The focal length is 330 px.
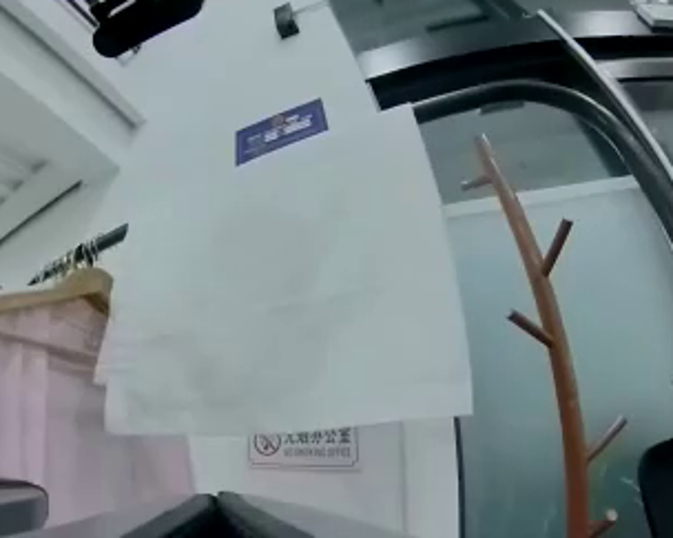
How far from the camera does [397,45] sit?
4.900 feet

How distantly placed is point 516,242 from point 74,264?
78.1cm

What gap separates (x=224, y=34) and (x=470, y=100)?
1.666m

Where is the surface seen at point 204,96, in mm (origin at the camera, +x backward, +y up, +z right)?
(-1292, 747, -500)

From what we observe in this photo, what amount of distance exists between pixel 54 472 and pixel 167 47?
7.513 ft

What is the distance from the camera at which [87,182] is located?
1.298 metres

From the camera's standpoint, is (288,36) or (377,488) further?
(288,36)

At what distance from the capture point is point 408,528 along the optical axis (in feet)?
1.725

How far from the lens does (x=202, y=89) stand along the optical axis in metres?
1.328

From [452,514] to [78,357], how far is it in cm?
69.0

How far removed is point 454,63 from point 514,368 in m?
1.224

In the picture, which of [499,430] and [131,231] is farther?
[499,430]

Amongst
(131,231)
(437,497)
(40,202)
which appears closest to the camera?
(131,231)

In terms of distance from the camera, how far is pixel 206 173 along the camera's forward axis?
105.5 cm

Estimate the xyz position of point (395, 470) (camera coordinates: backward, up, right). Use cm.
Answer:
(-59.1, -37.3, 13.2)

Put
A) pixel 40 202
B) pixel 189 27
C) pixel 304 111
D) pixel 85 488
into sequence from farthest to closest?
pixel 189 27, pixel 40 202, pixel 304 111, pixel 85 488

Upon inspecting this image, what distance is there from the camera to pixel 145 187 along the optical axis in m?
1.152

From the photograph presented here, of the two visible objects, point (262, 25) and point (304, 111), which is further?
point (262, 25)

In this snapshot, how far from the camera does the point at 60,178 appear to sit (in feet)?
4.441

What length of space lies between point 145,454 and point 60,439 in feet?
0.533

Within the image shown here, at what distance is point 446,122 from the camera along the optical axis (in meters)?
1.475

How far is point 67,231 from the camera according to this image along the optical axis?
1232 millimetres

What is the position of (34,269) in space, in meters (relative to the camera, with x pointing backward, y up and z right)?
(-1.206, 0.063, -1.445)
